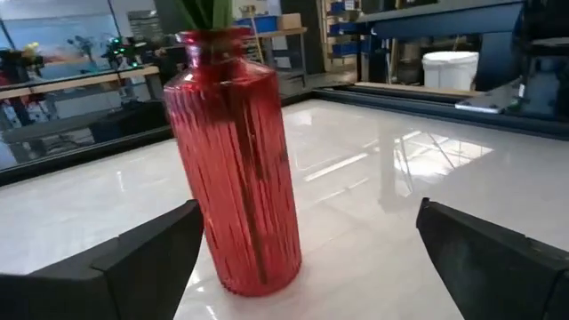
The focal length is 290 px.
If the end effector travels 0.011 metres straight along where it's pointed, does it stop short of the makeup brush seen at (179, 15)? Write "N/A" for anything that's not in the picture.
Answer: N/A
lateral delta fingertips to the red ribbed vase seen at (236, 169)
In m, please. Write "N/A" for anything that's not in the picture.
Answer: left by 0.032
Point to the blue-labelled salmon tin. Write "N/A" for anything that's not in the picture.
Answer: N/A
